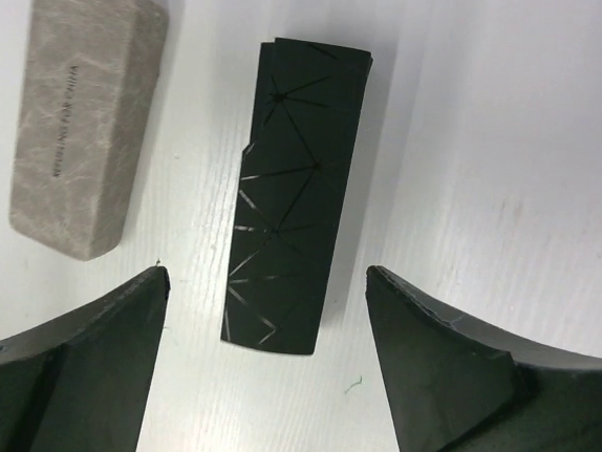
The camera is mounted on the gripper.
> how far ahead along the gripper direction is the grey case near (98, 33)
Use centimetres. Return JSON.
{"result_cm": 13.5}
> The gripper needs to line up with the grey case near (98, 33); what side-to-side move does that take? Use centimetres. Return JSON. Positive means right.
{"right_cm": -9.0}
